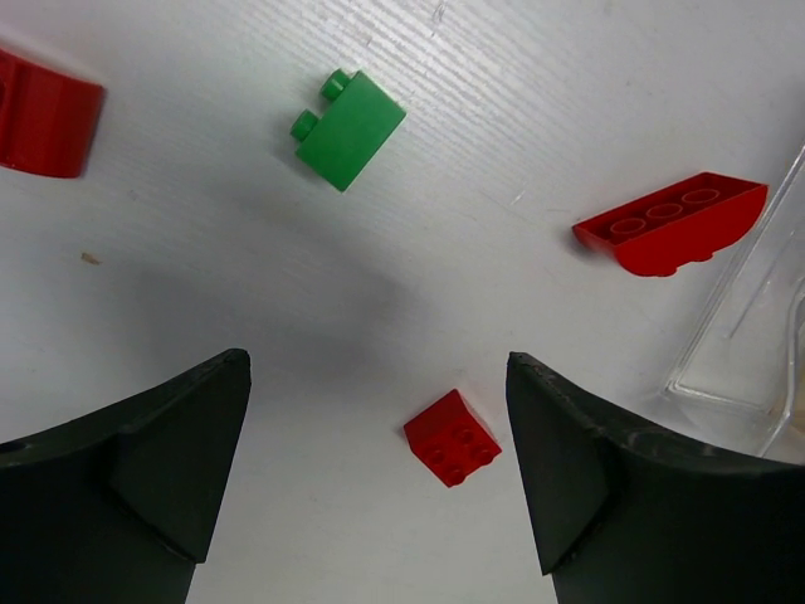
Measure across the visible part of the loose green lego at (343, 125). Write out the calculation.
Real size ≈ 3.1 cm
Edges: (310, 167), (377, 85)
Size in pixels = √((377 − 310)² + (167 − 85)²) = 106 px
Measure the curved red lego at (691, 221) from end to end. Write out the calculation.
Real size ≈ 6.5 cm
Edges: (609, 255), (768, 190)
Size in pixels = √((768 − 609)² + (255 − 190)²) = 172 px
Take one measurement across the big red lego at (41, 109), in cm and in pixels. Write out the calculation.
Real size ≈ 3.2 cm
Edges: (25, 171), (53, 69)
Size in pixels = √((53 − 25)² + (171 − 69)²) = 106 px
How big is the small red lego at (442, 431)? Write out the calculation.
Real size ≈ 3.6 cm
Edges: (427, 409), (472, 472)
Size in pixels = √((472 − 427)² + (472 − 409)²) = 77 px
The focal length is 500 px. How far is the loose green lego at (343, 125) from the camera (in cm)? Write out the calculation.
Depth = focal length × real size / size in pixels = 500 × 3.1 / 106 = 14.6 cm
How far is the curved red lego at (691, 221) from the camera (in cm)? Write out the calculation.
Depth = focal length × real size / size in pixels = 500 × 6.5 / 172 = 18.9 cm
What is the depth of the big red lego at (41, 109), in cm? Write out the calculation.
Depth = focal length × real size / size in pixels = 500 × 3.2 / 106 = 15.1 cm
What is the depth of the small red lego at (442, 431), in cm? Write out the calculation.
Depth = focal length × real size / size in pixels = 500 × 3.6 / 77 = 23.4 cm
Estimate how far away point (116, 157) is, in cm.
16.9
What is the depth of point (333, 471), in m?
0.24
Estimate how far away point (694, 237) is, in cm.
18.6
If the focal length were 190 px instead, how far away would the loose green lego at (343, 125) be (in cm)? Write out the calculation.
Depth = focal length × real size / size in pixels = 190 × 3.1 / 106 = 5.6 cm
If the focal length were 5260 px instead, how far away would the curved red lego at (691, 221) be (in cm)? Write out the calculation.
Depth = focal length × real size / size in pixels = 5260 × 6.5 / 172 = 198.8 cm
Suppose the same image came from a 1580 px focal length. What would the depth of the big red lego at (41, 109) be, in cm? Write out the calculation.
Depth = focal length × real size / size in pixels = 1580 × 3.2 / 106 = 47.7 cm
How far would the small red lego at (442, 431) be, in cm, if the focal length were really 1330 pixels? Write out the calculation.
Depth = focal length × real size / size in pixels = 1330 × 3.6 / 77 = 62.2 cm
